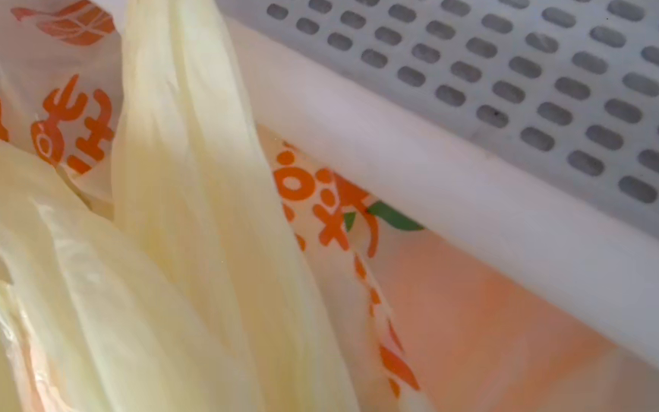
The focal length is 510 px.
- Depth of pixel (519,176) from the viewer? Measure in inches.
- It's about 4.5 inches away.
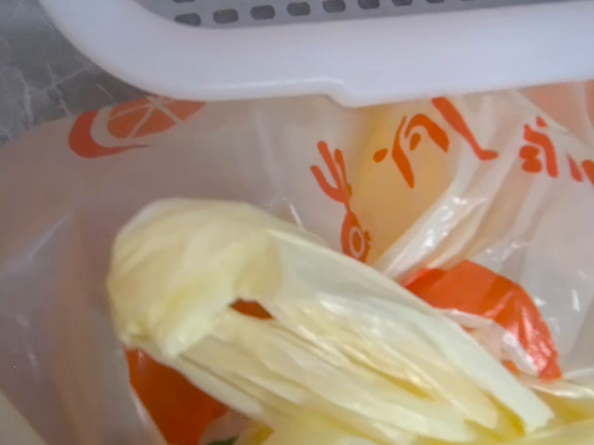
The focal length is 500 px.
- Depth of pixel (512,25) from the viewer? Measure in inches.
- It's about 5.0 inches away.
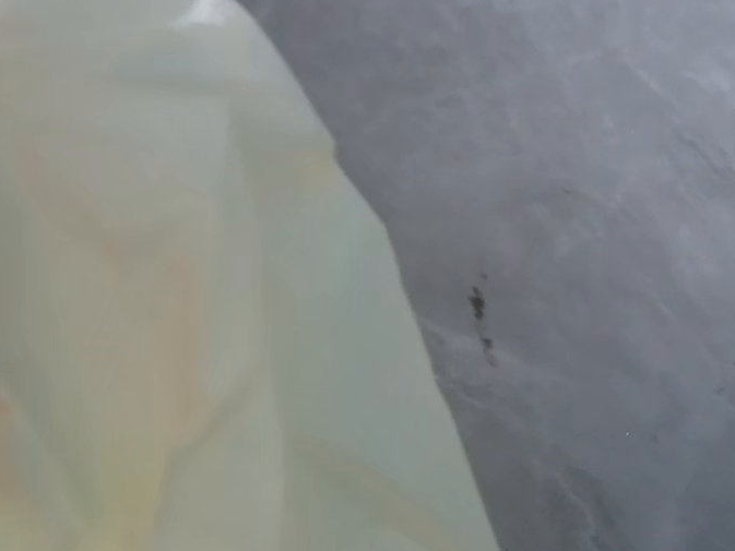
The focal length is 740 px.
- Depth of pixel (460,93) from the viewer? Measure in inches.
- It's about 6.0 inches away.
